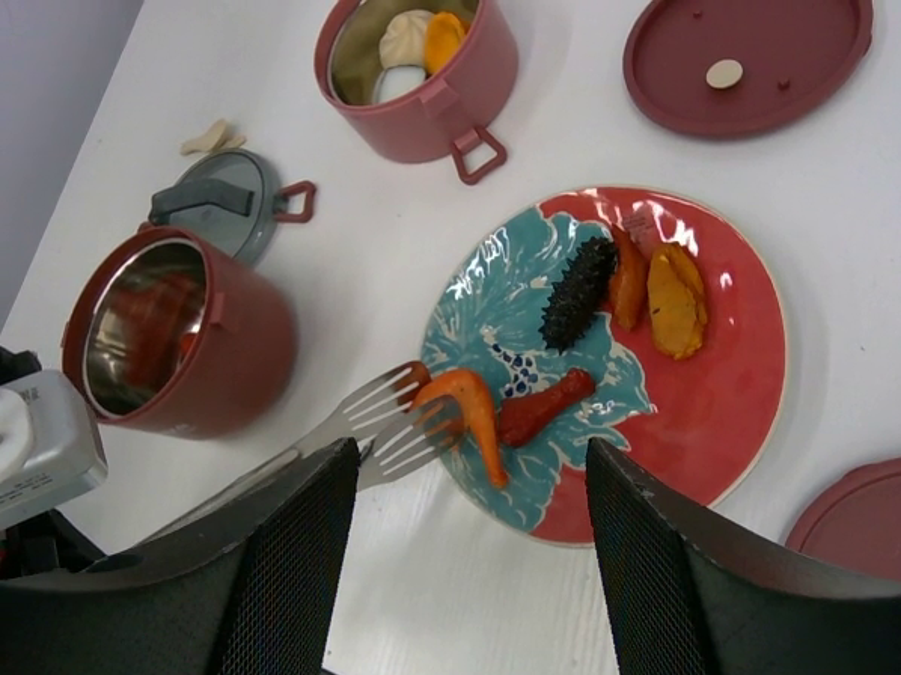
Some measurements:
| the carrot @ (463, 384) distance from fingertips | 200 mm. |
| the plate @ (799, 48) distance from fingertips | 361 mm. |
